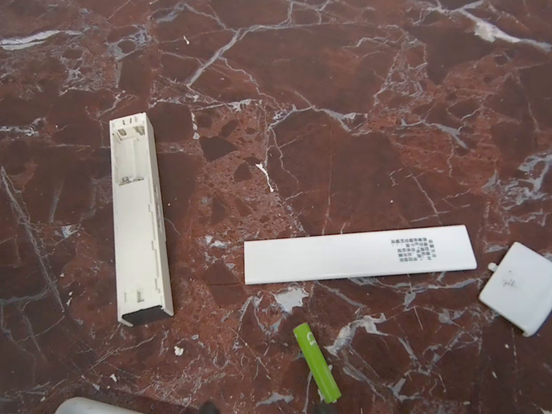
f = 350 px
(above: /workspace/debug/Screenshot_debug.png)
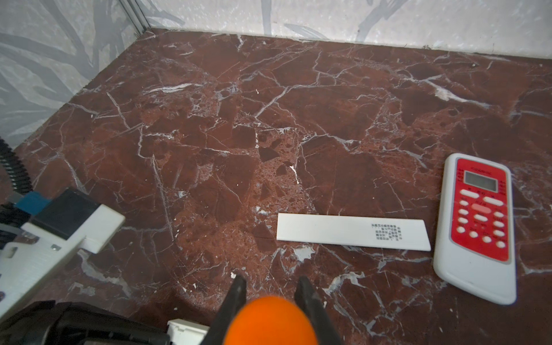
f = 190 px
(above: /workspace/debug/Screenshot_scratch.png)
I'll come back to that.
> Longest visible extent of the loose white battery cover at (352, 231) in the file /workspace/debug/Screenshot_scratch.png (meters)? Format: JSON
{"estimate_m": 0.152}
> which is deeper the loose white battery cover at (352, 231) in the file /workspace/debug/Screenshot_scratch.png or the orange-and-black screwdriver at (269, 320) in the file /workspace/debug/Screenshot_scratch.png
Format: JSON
{"estimate": "loose white battery cover"}
